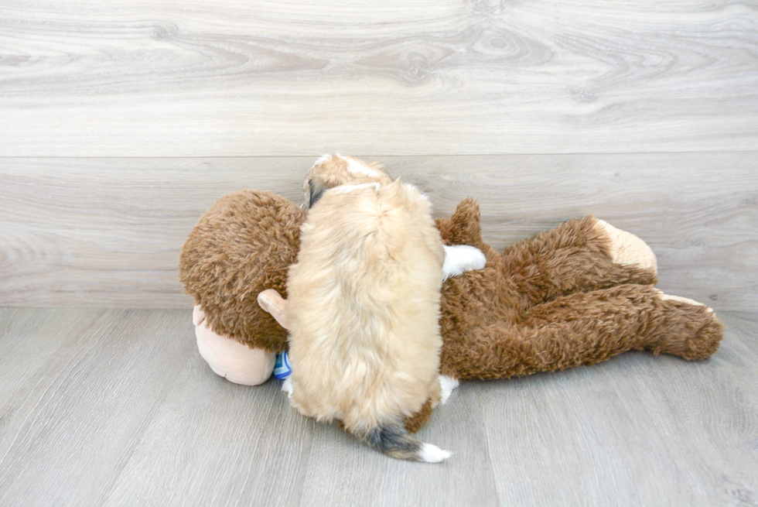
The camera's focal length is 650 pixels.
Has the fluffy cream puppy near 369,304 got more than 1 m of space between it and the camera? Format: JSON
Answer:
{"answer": false}
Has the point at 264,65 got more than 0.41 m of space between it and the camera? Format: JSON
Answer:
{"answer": true}
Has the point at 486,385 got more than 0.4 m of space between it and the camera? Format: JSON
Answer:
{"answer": true}
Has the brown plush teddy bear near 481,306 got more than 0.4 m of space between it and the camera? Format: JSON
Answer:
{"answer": true}
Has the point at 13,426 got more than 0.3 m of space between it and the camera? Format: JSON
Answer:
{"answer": true}
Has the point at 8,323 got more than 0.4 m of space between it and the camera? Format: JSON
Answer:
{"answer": true}
